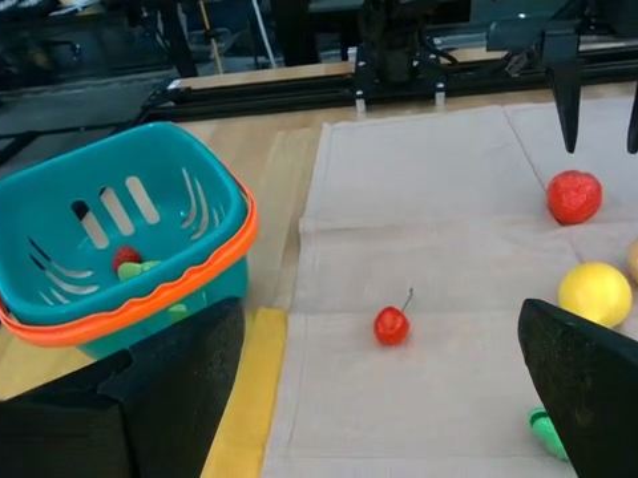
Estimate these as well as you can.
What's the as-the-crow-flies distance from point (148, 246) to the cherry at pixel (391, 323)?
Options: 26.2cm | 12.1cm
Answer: 26.2cm
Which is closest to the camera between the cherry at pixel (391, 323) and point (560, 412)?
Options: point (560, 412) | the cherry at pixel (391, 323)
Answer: point (560, 412)
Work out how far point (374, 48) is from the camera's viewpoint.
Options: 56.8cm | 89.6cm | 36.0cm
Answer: 56.8cm
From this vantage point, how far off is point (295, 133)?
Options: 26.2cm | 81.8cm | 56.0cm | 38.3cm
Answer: 56.0cm
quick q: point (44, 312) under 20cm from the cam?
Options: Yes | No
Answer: No
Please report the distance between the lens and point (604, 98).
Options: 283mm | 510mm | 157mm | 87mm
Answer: 510mm
